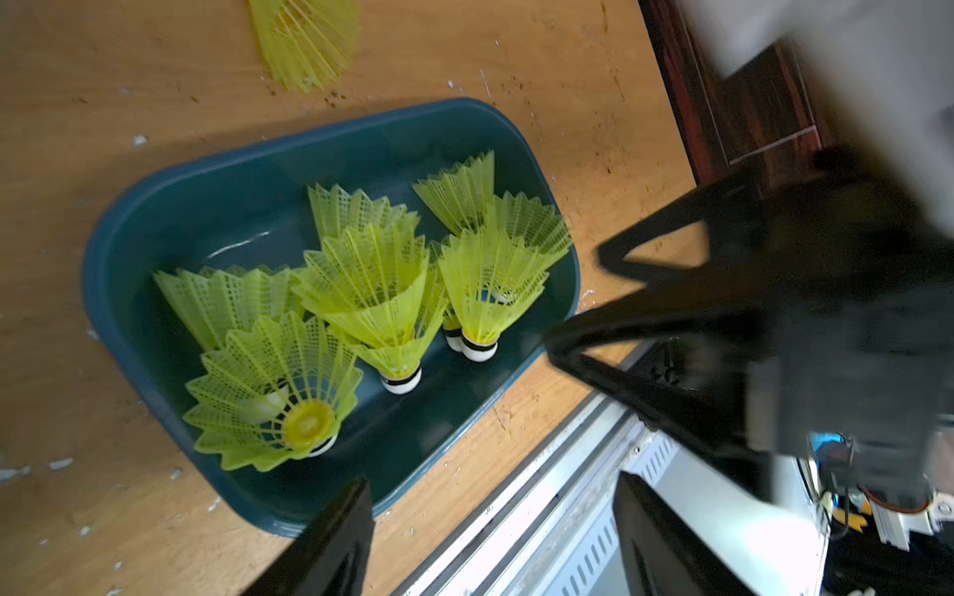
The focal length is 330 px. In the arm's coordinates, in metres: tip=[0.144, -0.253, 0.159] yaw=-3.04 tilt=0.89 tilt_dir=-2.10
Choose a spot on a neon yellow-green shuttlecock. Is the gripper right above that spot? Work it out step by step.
Neon yellow-green shuttlecock: at (216, 301)
Going straight down, the gripper lands at: (349, 427)
Error right in the picture ~ -0.072 m
Error up in the picture ~ 0.060 m
Picture right, in the arm's axes = (cos(yaw), sin(yaw)) = (cos(-3.04), sin(-3.04)) = (-0.995, -0.101)
Picture up, in the arm's axes = (-sin(yaw), cos(yaw)) = (0.101, -0.995)
Move = error right * picture right + error up * picture up = -0.072 * (-0.995, -0.101) + 0.060 * (0.101, -0.995) = (0.078, -0.052) m
Goal = tip + move = (0.144, -0.253) + (0.078, -0.052) = (0.222, -0.305) m
Distance to move = sqrt(0.078**2 + (-0.052)**2) = 0.094 m
Lined up (within 0.02 m)? 0.094 >= 0.02, so no
